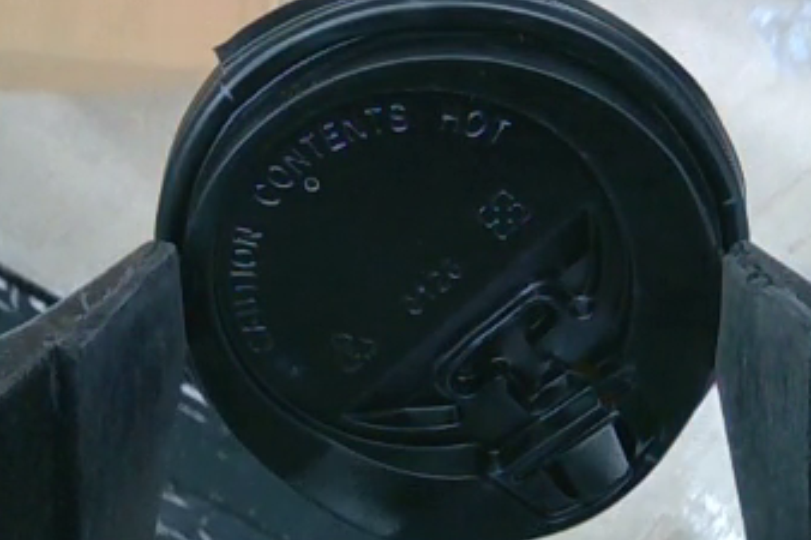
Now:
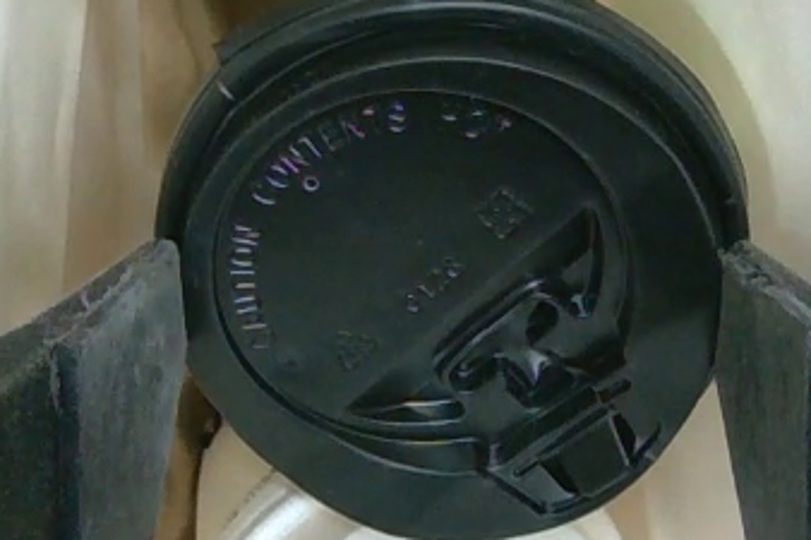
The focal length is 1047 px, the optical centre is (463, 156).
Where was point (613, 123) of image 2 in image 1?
moved
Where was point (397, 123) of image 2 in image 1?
moved
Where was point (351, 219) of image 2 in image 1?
moved
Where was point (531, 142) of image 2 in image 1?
moved
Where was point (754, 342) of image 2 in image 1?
on the gripper
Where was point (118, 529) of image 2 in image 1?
on the gripper
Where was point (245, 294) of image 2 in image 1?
moved
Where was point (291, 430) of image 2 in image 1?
moved
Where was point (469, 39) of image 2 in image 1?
moved
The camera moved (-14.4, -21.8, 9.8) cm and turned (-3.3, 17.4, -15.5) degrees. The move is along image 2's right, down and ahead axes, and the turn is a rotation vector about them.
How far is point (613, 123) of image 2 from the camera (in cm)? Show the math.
Match in image 1: it moved, so can't triangulate
Depth ≈ 13.9 cm
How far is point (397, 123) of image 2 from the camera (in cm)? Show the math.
Match in image 1: it moved, so can't triangulate
Depth ≈ 14.0 cm
